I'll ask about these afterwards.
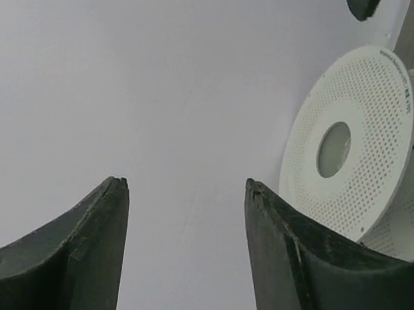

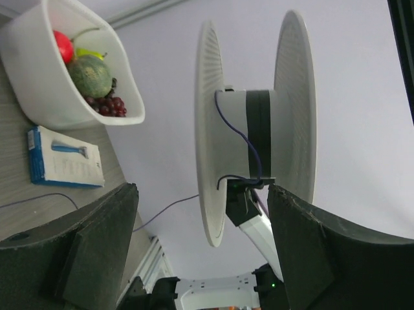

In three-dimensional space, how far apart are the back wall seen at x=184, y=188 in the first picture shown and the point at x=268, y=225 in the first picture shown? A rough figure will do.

35 cm

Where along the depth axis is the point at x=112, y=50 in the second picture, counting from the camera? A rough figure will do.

74 cm

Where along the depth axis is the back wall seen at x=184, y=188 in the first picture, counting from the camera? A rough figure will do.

45 cm

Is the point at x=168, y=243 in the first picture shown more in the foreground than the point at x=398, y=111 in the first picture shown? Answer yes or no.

No

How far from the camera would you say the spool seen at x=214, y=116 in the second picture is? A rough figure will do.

21 cm

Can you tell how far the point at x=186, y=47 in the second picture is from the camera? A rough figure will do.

80 cm

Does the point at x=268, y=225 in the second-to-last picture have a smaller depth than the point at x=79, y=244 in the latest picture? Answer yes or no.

No

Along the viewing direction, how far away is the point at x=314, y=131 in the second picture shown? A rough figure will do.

16 cm

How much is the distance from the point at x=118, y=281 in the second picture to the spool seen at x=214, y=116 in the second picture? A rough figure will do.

14 cm

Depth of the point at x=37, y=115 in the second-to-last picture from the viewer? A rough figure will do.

41 cm

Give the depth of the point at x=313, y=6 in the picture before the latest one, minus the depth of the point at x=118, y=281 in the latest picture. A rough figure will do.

33 cm

